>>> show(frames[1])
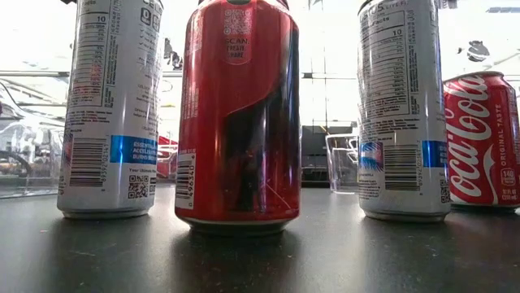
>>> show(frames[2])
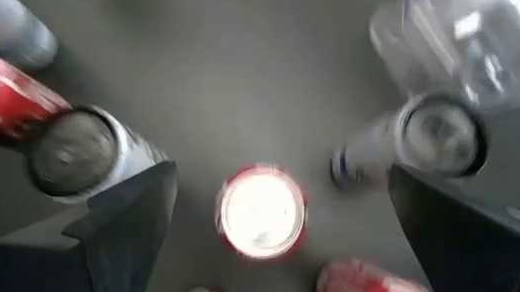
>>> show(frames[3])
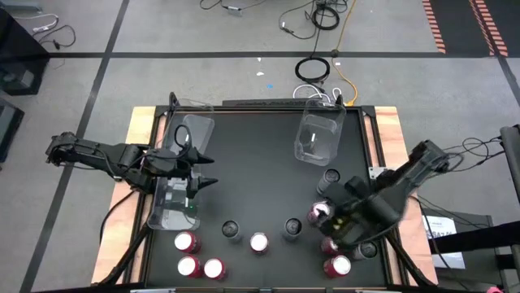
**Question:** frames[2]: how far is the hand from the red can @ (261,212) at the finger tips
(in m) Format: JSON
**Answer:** {"result_m": 0.116}

